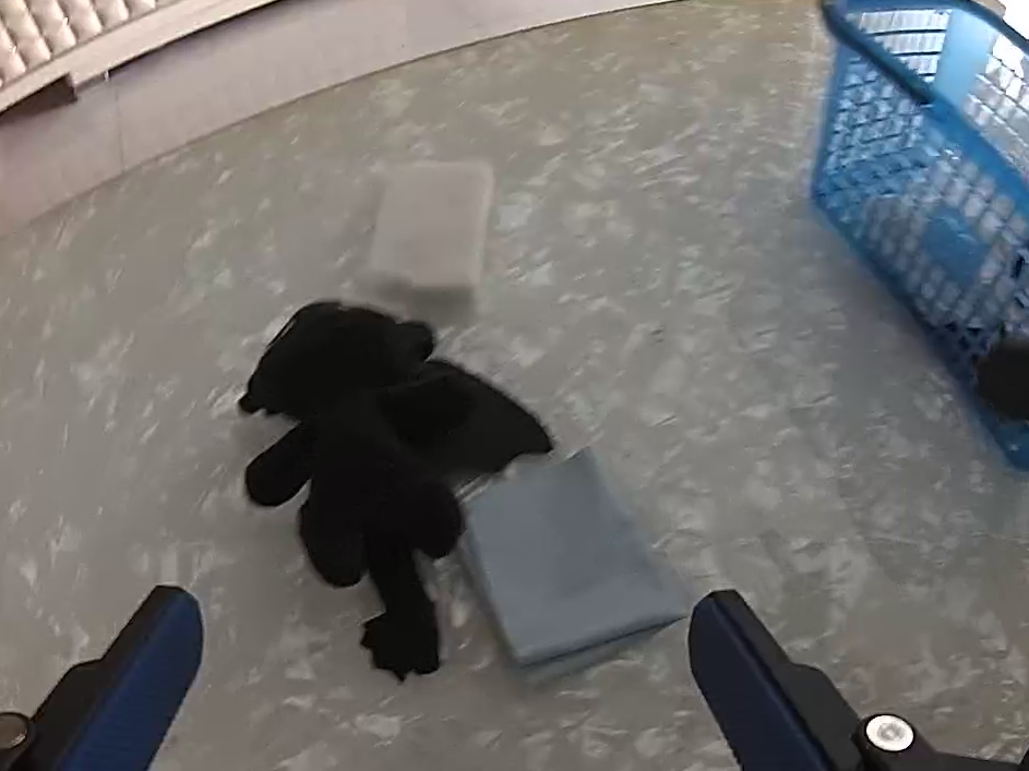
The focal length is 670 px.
(1) Give the pixel coordinates of the black plush. Not visible? Then just say "can't see it".
Solution: 377,440
(2) blue cloth visible? Yes or no?
Solution: Yes.
(3) Give a pixel on the basket, and its distance along the optical axis in centimetres. Not visible? Then just say "can't see it".
Solution: 962,202, 21.4 cm
